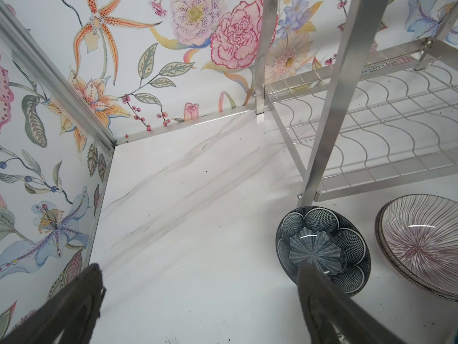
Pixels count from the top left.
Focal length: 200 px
The gripper's remaining advance to be level with the purple-lined ceramic bowl located at (x=435, y=250) is 12.6 cm.
Horizontally, the purple-lined ceramic bowl located at (x=435, y=250) is offset from the gripper to the right.
